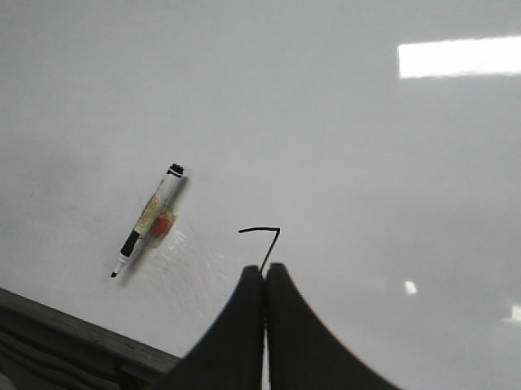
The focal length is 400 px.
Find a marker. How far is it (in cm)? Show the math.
Location: (172, 180)
Opposite edges: (113, 277), (181, 166)
Size in pixels = √((181 - 113)² + (277 - 166)²) = 130 px
Physical size ≈ 13.8 cm
Depth = focal length × physical size / size in pixels = 400 × 13.8 / 130 = 42.5 cm
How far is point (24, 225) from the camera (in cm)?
53.2
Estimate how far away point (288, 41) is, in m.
0.40
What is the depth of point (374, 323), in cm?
32.0
